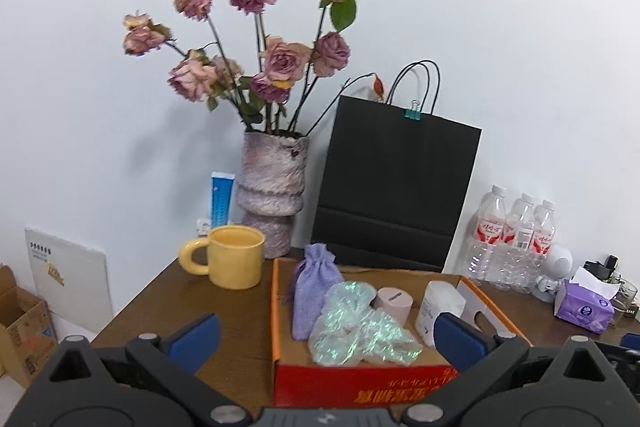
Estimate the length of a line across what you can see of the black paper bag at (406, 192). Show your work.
Actual span ≈ 25.2 cm
Edge pixels: (323, 174), (462, 205)
Span in pixels = sqrt((462 - 323)^2 + (205 - 174)^2) = 142 px
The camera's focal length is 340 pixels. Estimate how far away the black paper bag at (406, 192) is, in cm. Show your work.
Distance from the camera = focal length * actual span / span in pixels = 340 * 25.2 / 142 = 60.3 cm
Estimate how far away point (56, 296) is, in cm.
88.7
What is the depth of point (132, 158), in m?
0.721
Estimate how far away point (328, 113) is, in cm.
65.1
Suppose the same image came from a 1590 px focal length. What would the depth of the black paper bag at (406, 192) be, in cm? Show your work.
Distance from the camera = focal length * actual span / span in pixels = 1590 * 25.2 / 142 = 282.2 cm
